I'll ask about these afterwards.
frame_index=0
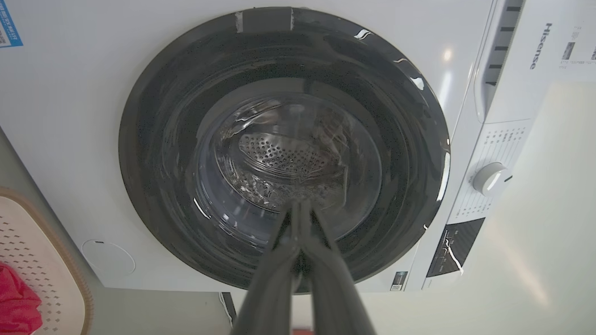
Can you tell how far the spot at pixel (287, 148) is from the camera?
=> 20.0 inches
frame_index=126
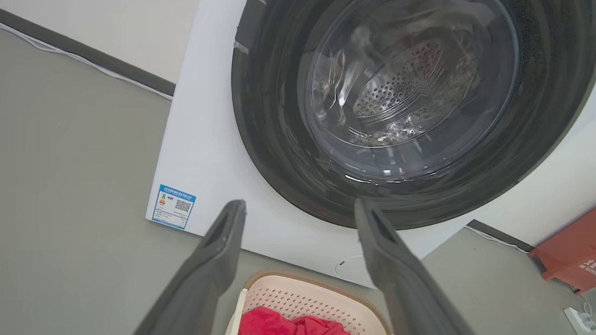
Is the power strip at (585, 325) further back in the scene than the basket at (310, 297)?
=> Yes
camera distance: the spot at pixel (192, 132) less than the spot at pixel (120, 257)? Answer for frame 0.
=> Yes
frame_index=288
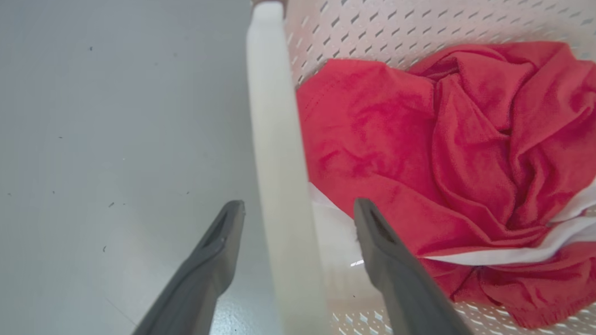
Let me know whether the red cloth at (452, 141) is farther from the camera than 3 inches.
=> Yes
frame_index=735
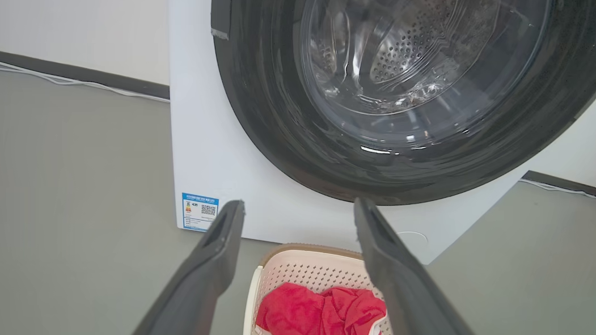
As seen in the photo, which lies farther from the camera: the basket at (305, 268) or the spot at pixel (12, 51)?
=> The spot at pixel (12, 51)
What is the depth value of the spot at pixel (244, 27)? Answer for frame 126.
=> 14.4 inches
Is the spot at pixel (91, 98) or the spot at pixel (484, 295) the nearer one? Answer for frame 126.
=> The spot at pixel (91, 98)
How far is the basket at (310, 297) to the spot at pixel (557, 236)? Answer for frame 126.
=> 71.4 inches
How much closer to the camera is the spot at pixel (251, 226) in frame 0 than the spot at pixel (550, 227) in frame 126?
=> 38.0 inches
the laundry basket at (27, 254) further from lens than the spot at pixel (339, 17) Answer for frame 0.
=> Yes
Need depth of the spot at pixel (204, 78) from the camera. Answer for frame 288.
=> 9.9 inches
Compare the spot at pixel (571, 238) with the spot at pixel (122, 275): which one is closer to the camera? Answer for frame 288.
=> The spot at pixel (571, 238)
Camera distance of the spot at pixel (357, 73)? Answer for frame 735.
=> 17.4 inches
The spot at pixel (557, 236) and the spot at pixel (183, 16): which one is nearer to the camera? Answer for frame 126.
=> The spot at pixel (183, 16)
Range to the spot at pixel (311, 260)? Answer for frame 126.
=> 27.3 inches
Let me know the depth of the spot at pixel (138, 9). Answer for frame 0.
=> 14.6 inches
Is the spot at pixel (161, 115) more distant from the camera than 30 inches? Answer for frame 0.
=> No
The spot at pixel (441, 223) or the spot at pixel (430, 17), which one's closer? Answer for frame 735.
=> The spot at pixel (430, 17)
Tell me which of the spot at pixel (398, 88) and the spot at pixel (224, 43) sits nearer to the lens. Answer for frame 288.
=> The spot at pixel (398, 88)
